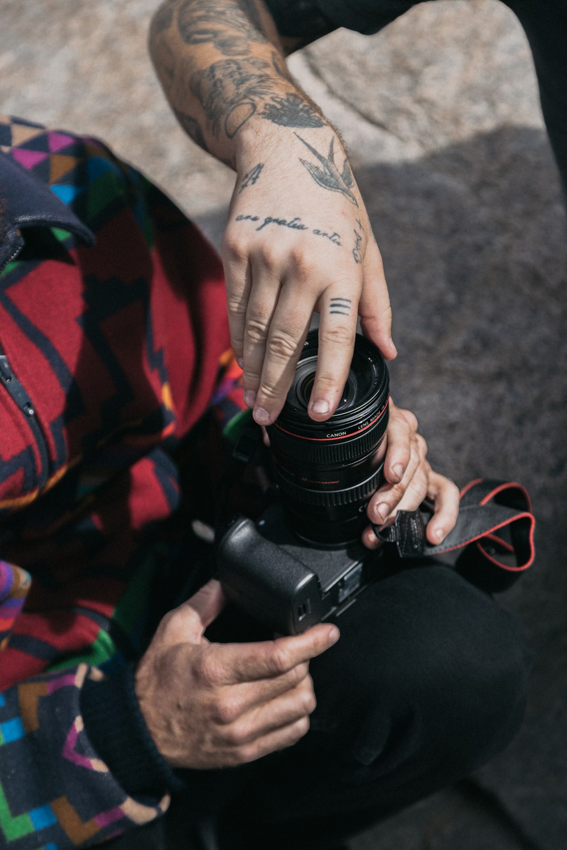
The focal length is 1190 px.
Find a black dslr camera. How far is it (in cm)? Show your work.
Pixel: (313, 504)
Endpoints: (273, 627), (364, 341)
Size in the image = √((364 − 273)² + (627 − 341)²) = 300 px
Physical size ≈ 20.0 cm
Distance from the camera = focal length × physical size / size in the image = 1190 × 20.0 / 300 = 79.3 cm
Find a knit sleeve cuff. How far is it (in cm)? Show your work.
Pixel: (125, 735)
Endpoints: (91, 679), (156, 795)
Size in the image = √((156 − 91)² + (795 − 679)²) = 133 px
Physical size ≈ 9.1 cm
Distance from the camera = focal length × physical size / size in the image = 1190 × 9.1 / 133 = 81.4 cm
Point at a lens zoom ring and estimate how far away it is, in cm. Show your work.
Pixel: (326, 447)
Endpoints: (273, 449), (377, 443)
Size in the image = √((377 − 273)² + (449 − 443)²) = 104 px
Physical size ≈ 6.6 cm
Distance from the camera = focal length × physical size / size in the image = 1190 × 6.6 / 104 = 75.5 cm
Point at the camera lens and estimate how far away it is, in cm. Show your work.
Pixel: (330, 448)
Endpoints: (315, 543), (358, 334)
Size in the image = √((358 − 315)² + (543 − 334)²) = 213 px
Physical size ≈ 13.8 cm
Distance from the camera = focal length × physical size / size in the image = 1190 × 13.8 / 213 = 77.1 cm
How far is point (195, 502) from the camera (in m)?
1.008
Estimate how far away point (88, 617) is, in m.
0.867
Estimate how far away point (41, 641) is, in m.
0.865
